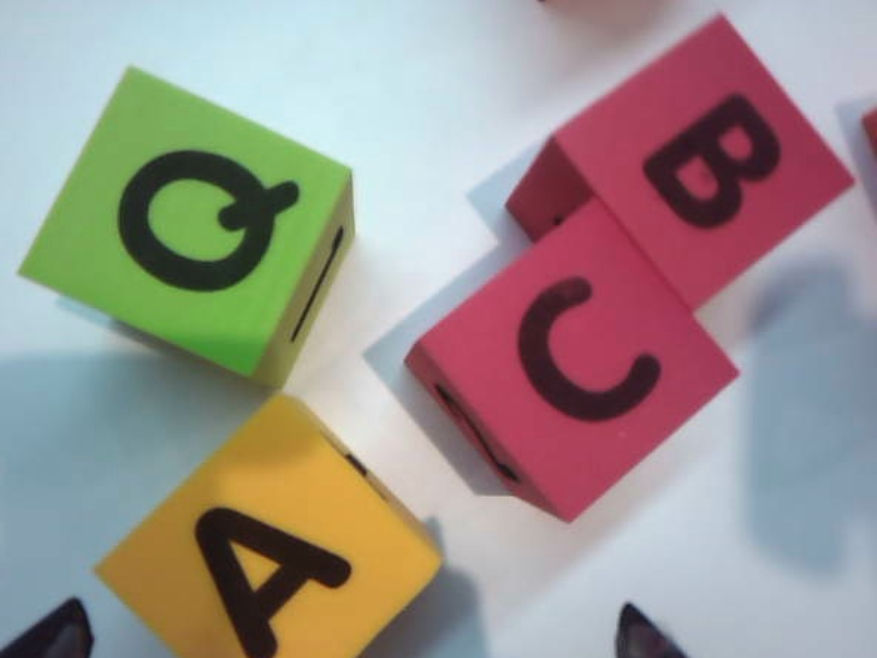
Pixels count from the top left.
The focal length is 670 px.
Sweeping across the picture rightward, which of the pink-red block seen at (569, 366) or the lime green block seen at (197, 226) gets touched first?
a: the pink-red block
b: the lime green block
b

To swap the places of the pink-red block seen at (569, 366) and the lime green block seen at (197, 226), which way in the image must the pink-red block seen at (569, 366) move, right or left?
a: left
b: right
a

